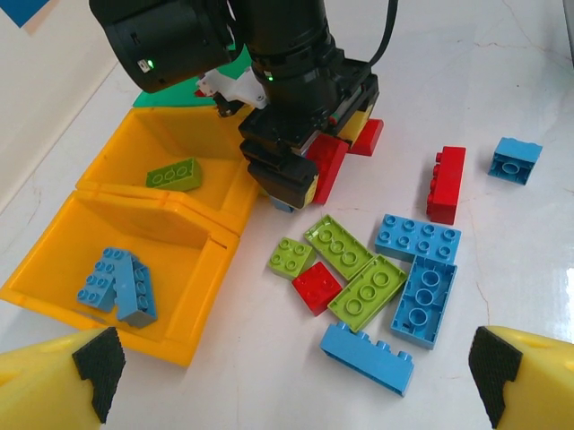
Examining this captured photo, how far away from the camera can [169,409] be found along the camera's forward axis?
29.1 centimetres

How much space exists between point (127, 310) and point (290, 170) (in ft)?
0.632

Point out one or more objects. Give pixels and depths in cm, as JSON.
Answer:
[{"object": "single lime brick", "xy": [175, 174], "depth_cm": 41.4}, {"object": "loose legos", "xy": [358, 278], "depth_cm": 29.6}]

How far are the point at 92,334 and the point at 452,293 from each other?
0.265 meters

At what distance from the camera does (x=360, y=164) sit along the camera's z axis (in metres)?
0.374

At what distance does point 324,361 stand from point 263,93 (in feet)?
0.717

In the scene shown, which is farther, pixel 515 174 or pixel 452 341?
pixel 515 174

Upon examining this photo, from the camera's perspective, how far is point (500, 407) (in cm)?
8.1

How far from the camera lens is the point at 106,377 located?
0.291 feet

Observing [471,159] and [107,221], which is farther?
[107,221]

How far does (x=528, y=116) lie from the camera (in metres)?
0.348

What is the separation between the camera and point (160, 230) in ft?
1.171

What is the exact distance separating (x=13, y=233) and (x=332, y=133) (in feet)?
1.527

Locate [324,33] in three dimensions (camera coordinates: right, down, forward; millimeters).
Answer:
(24, -119, 230)

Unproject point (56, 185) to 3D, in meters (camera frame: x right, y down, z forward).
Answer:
(-0.334, -0.042, 0.507)

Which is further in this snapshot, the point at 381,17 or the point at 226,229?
the point at 381,17

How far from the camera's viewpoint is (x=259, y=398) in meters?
0.277

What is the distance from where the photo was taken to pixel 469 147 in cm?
34.8
